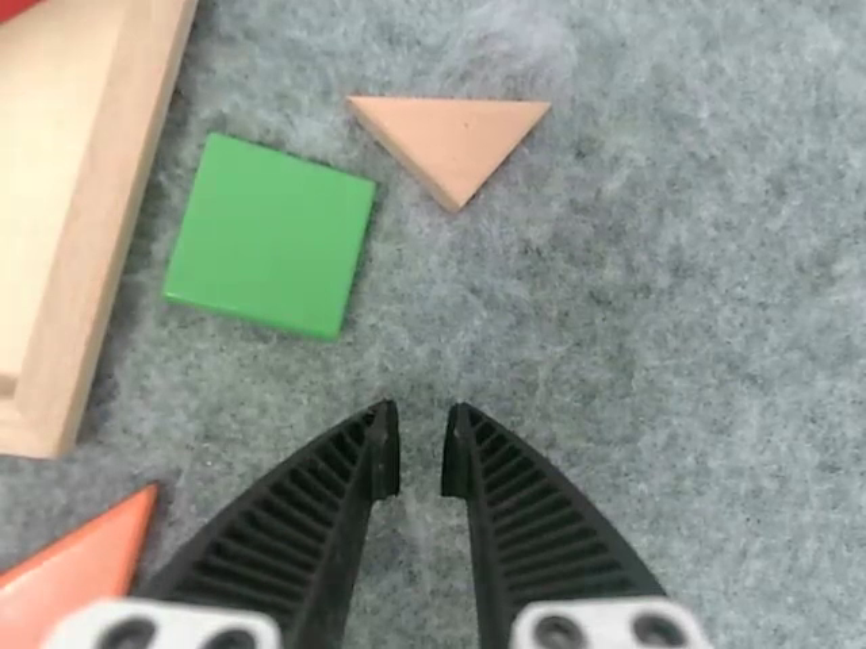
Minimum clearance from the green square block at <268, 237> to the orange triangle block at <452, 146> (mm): 9 mm
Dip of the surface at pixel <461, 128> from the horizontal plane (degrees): 0 deg
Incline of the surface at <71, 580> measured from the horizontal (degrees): 2 deg
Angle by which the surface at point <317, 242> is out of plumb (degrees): 89 deg
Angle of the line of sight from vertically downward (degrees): 14 deg
